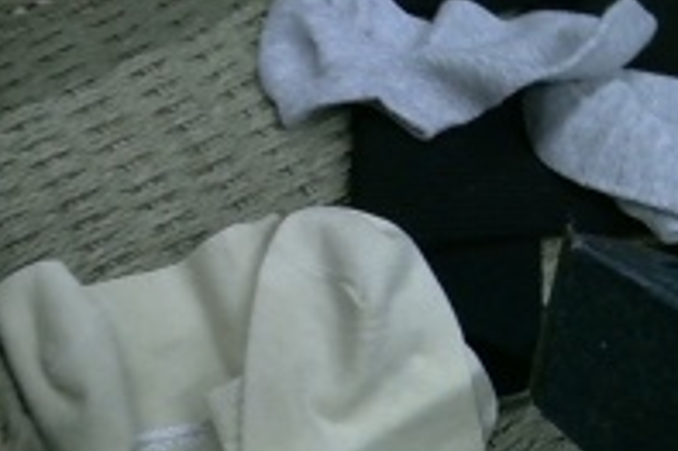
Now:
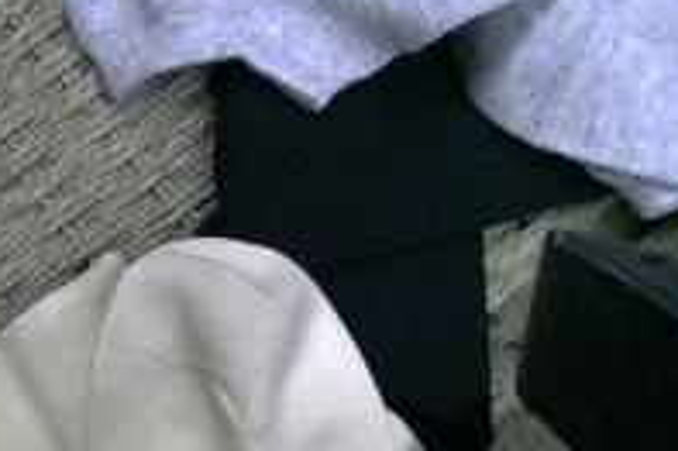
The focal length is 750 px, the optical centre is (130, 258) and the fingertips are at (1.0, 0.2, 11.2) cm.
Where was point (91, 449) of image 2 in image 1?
[252, 320]
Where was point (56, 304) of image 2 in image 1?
[235, 233]
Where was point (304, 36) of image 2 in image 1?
[421, 91]
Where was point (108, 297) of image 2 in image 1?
[272, 232]
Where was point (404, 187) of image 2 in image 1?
[484, 198]
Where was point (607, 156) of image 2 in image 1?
[633, 192]
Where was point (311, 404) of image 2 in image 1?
[411, 315]
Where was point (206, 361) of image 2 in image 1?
[340, 271]
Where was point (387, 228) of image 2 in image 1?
[471, 222]
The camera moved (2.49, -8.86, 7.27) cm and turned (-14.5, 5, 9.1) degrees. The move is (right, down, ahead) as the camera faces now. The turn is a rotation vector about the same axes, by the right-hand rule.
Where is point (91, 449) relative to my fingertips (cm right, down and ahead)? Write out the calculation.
In image 1: (252, 320)
Lens distortion: small
Corrected for the turn = (252, 320) rotated by (14.5, -5, -9.1) degrees = (180, 115)
Disparity in y = 115 - 449 = -334 px
Pixels from centre = 115 - 258 = -143 px
Depth = (focal length * move down - pixels from centre * move ahead) / disparity = (750 * (-8.86) - (-143) * 7.27) / (-334) = (-6645 - (-1039.61)) / (-334) = -5605.39 / (-334) = 16.8 cm
Right of the camera = (x - centre x) * depth / focal length = (91 - 130) * 16.8 / 750 = -0.9 cm
Down from the camera = (y - centre y) * depth / focal length = (449 - 258) * 16.8 / 750 = 4.3 cm
From the fingertips = (right, down, depth) - fingertips = (-0.9, 4.3, 16.8) - (1.0, 0.2, 11.2) = (-1.9, 4.1, 5.6) cm
Between the fingers? no
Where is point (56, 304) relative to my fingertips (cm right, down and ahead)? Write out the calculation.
In image 1: (235, 233)
Lens distortion: small
Corrected for the turn = (235, 233) rotated by (14.5, -5, -9.1) degrees = (151, 27)
Disparity in y = 27 - 304 = -277 px
Pixels from centre = 27 - 258 = -231 px
Depth = (focal length * move down - pixels from centre * move ahead) / disparity = (750 * (-8.86) - (-231) * 7.27) / (-277) = (-6645 - (-1679.37)) / (-277) = -4965.63 / (-277) = 17.9 cm
Right of the camera = (x - centre x) * depth / focal length = (56 - 130) * 17.9 / 750 = -1.8 cm
Down from the camera = (y - centre y) * depth / focal length = (304 - 258) * 17.9 / 750 = 1.1 cm
From the fingertips = (right, down, depth) - fingertips = (-1.8, 1.1, 17.9) - (1.0, 0.2, 11.2) = (-2.8, 0.9, 6.7) cm
Between the fingers? no
